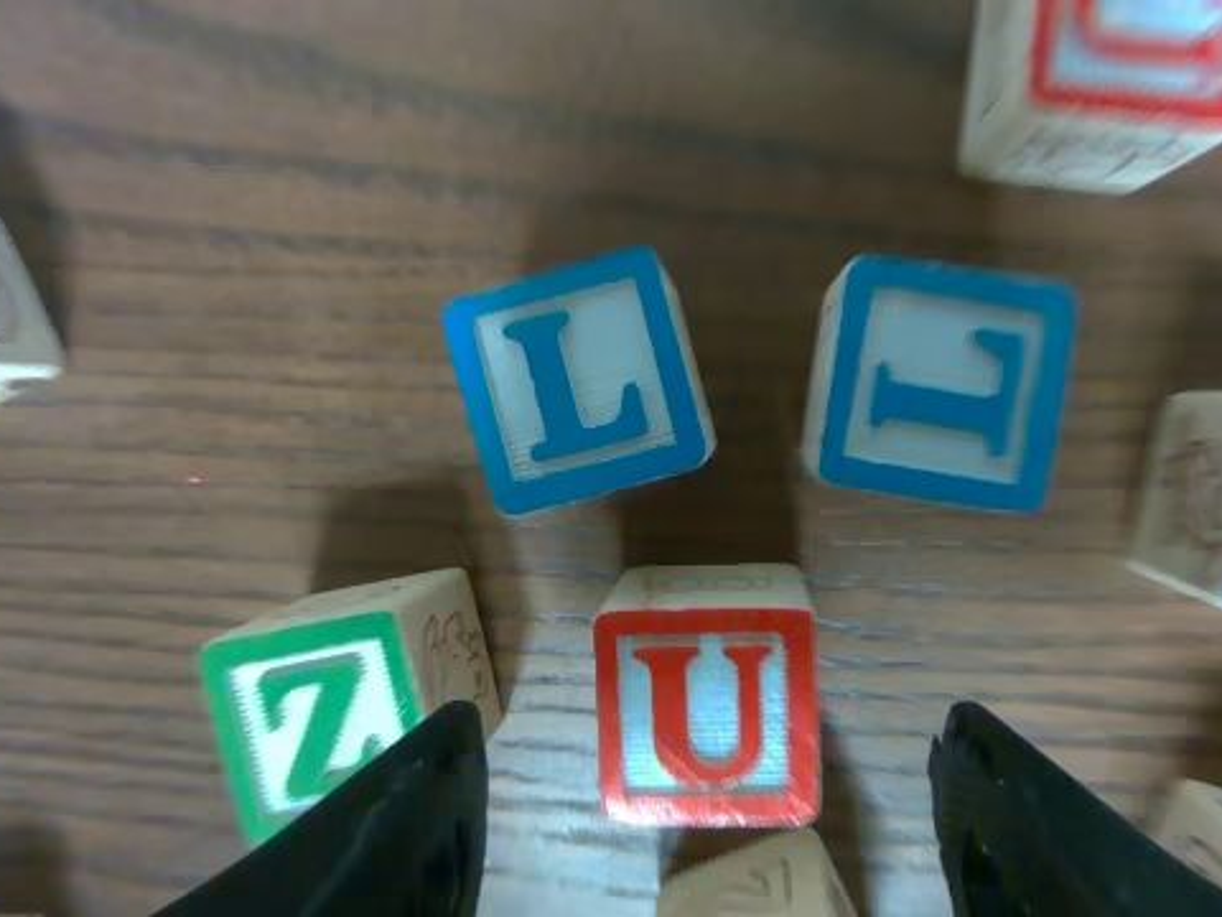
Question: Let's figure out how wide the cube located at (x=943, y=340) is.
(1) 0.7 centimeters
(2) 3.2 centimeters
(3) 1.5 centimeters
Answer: (2)

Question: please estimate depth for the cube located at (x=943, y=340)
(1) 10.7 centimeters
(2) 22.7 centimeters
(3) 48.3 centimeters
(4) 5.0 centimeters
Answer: (1)

